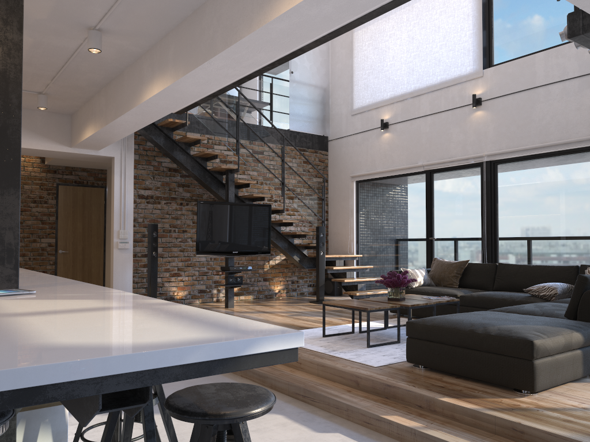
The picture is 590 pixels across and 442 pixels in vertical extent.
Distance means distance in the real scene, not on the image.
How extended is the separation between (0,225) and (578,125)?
236 inches

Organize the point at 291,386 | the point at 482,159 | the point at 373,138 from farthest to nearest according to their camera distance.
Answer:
the point at 373,138
the point at 482,159
the point at 291,386

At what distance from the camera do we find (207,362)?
1.06 meters

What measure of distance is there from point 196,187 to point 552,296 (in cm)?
517

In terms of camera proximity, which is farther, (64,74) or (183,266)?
(183,266)

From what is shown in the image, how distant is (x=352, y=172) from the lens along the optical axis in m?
9.03

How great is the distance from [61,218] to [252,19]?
255 inches

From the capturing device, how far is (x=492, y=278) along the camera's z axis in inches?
246

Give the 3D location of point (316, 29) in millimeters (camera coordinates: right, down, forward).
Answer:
(131, -1212, 3105)

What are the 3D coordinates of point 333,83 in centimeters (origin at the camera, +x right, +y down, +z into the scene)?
(72, -271, 949)

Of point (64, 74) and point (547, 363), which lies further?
point (64, 74)

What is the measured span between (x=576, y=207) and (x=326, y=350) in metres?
3.70

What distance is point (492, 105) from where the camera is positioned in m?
6.84

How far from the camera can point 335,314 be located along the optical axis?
6.69 meters

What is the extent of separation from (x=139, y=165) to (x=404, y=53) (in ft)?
14.6

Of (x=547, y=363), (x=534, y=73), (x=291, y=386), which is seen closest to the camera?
(x=547, y=363)

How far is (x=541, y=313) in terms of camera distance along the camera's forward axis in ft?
13.4

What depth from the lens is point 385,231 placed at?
847 cm

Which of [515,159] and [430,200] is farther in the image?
[430,200]

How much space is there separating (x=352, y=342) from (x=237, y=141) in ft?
12.1

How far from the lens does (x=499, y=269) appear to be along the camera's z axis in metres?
6.19

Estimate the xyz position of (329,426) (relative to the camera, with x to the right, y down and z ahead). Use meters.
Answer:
(0.21, 1.21, 3.12)

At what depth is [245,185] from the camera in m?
7.62
